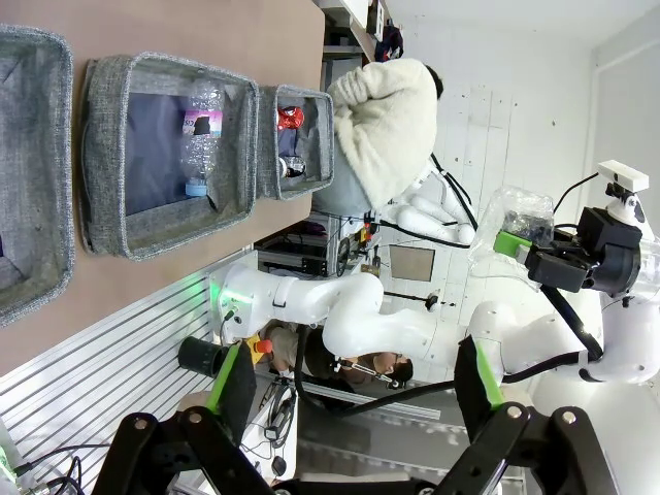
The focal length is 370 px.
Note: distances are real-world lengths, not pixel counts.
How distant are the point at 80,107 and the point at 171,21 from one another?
198mm

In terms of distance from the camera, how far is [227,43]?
0.546 metres

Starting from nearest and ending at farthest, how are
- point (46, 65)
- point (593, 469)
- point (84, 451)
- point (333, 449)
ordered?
point (593, 469) < point (46, 65) < point (84, 451) < point (333, 449)

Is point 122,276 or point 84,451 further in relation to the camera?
point 84,451

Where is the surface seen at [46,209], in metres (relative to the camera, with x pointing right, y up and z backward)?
(-0.264, 0.040, -0.271)

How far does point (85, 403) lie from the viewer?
0.516 meters

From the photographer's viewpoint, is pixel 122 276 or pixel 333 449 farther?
pixel 333 449

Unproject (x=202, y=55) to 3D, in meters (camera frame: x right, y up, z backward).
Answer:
(-0.203, 0.306, -0.498)

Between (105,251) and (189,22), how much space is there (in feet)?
1.144

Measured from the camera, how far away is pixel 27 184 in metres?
0.263

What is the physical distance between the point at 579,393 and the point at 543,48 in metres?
3.120

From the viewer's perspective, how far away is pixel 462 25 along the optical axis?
2960mm

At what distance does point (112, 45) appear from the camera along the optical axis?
33.4 cm

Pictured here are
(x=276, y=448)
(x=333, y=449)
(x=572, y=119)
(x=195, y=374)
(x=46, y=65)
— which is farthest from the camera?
(x=333, y=449)

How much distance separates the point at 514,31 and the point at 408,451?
420.3 centimetres

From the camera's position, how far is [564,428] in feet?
0.298

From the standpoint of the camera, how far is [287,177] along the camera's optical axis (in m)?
0.841

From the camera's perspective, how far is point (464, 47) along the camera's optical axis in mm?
3026

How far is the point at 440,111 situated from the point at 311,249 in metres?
2.050

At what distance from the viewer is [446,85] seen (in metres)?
3.186

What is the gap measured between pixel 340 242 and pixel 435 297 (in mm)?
1324

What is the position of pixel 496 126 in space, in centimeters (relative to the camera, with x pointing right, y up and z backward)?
(152.3, 119.1, -314.4)

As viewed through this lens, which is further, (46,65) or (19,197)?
(19,197)
